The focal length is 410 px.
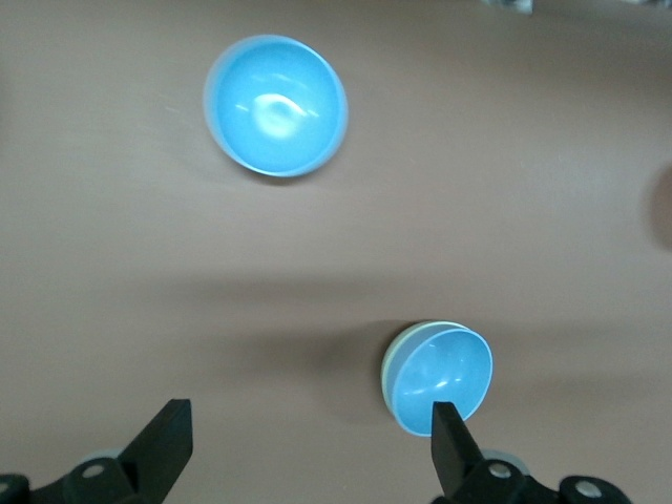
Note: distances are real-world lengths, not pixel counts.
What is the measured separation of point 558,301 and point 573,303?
2.6 centimetres

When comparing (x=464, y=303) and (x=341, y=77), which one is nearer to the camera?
(x=341, y=77)

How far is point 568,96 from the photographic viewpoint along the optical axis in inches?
20.53

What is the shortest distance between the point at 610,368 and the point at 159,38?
71.7 cm

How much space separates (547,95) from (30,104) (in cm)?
58.7

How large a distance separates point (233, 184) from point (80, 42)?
0.663ft

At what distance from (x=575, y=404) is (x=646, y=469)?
0.177m

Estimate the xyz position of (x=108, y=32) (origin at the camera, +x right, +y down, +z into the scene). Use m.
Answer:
(-0.234, -0.228, 0.410)

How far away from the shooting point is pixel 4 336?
42.0 cm

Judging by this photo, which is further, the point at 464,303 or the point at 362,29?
the point at 464,303

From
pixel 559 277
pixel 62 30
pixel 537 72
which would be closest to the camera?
pixel 62 30

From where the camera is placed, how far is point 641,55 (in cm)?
53.6

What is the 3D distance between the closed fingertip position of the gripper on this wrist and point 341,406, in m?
0.364

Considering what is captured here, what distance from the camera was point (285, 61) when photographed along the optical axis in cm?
42.4

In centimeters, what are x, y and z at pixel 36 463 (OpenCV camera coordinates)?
(-32.8, 22.4, 43.8)

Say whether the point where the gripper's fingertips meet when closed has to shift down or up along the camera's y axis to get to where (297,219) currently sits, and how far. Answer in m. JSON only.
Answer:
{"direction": "up", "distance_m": 0.104}

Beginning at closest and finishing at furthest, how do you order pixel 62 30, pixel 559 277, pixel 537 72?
pixel 62 30
pixel 537 72
pixel 559 277

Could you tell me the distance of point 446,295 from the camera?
518 mm

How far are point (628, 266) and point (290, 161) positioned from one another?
493 millimetres

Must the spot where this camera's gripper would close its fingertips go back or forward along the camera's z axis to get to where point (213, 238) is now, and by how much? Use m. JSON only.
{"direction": "forward", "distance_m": 0.288}

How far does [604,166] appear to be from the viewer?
0.544 m

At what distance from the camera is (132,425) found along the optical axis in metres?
0.455

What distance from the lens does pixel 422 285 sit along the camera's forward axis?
0.510m

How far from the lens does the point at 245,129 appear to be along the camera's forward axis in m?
0.438

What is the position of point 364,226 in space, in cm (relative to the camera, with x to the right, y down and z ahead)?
(3.0, -3.6, 48.5)

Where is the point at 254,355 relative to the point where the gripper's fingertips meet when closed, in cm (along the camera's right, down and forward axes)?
(-8.9, 5.3, 31.1)

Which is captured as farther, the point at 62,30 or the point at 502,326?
the point at 502,326
